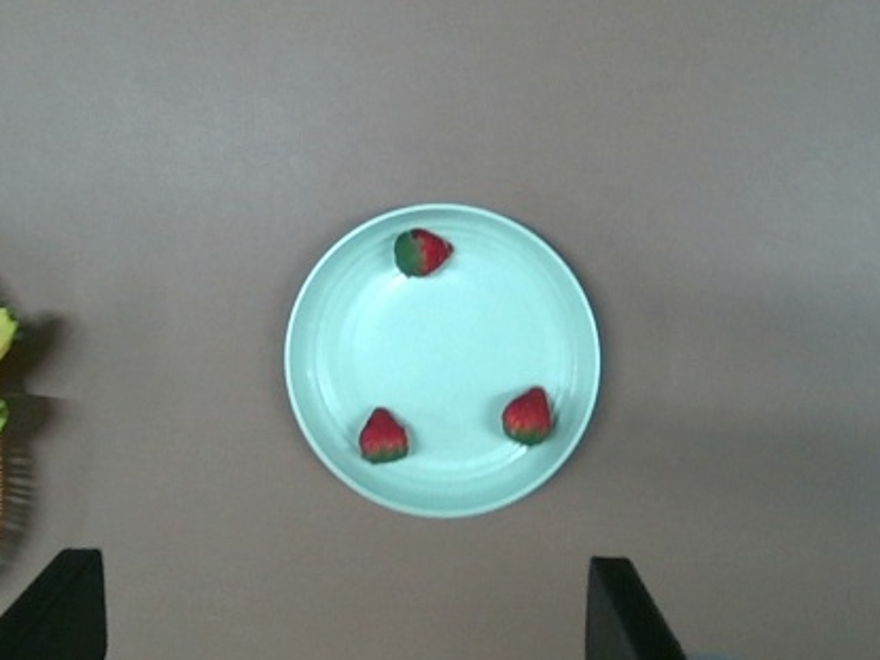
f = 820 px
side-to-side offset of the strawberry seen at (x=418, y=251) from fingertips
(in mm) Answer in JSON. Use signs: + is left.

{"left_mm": -22}

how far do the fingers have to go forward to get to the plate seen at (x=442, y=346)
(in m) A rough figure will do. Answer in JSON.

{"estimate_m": 0.38}

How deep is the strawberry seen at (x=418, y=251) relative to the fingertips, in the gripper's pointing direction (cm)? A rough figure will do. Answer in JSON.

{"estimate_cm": 35}

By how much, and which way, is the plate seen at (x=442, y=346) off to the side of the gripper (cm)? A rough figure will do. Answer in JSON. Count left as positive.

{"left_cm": -4}

